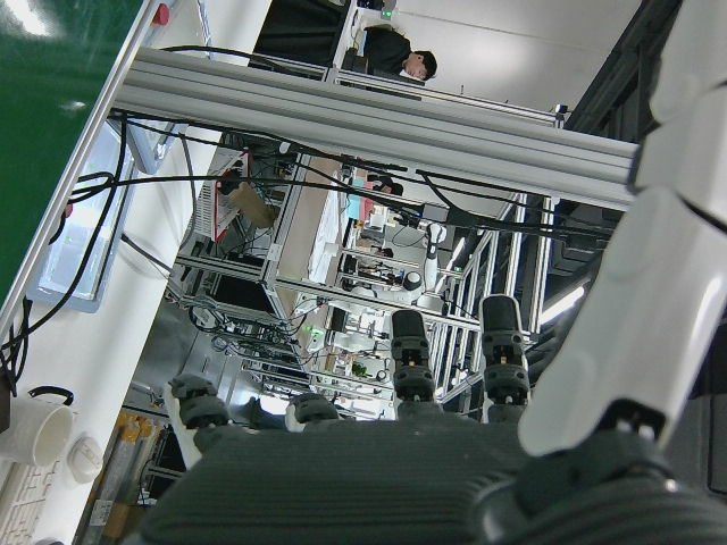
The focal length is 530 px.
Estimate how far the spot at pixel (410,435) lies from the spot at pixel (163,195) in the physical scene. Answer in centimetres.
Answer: Approx. 105.4 cm.
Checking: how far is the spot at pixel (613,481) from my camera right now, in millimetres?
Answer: Approx. 75 mm.
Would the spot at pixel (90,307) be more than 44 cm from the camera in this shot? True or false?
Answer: True.
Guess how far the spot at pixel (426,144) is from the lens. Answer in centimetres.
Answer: Approx. 51.5 cm.
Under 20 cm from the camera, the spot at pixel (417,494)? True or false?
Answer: True.
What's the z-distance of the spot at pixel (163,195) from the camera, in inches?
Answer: Approx. 41.7 in.
